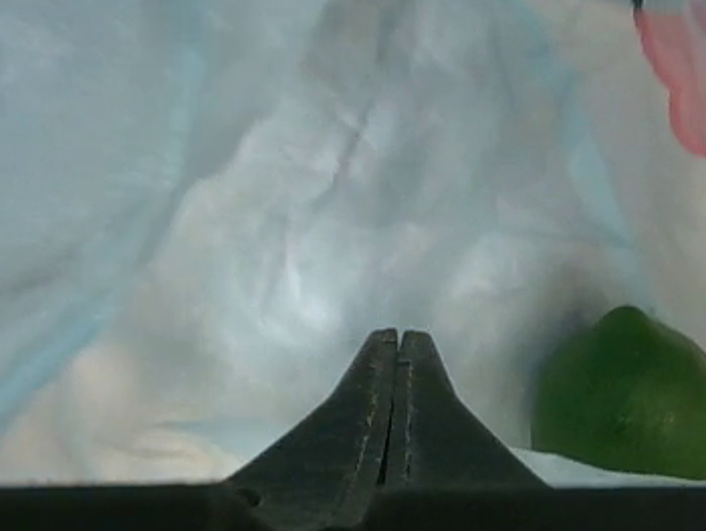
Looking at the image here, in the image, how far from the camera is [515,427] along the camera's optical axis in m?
0.292

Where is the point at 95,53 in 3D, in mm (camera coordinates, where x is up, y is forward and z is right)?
(61, 235, -74)

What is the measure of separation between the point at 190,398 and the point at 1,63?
11.6 centimetres

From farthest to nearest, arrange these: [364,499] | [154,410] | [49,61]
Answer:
[154,410], [49,61], [364,499]

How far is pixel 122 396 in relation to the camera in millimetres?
262

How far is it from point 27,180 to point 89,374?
6.4 cm

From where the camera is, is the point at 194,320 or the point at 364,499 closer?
the point at 364,499

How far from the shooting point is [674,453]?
24.6cm

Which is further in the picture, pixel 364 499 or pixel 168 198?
pixel 168 198

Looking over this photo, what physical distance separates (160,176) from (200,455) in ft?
0.306

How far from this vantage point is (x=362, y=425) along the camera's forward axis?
10.0 cm

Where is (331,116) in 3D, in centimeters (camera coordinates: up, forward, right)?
(4.8, 25.8, -0.6)

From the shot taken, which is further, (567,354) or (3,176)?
(567,354)

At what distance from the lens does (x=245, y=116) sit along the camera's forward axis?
251 millimetres

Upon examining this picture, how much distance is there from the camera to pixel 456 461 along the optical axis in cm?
8.6

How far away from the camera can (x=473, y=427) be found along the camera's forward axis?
0.098m

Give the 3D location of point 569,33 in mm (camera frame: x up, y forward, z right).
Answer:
(81, 268, 76)

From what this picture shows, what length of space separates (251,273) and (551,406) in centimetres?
11.1

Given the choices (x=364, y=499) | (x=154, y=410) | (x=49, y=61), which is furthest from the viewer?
(x=154, y=410)

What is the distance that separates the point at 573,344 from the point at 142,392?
148 mm

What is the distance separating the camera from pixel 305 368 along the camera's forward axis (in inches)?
10.71

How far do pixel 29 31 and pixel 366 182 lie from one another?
10.8 centimetres

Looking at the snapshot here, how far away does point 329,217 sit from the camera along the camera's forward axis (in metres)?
0.264
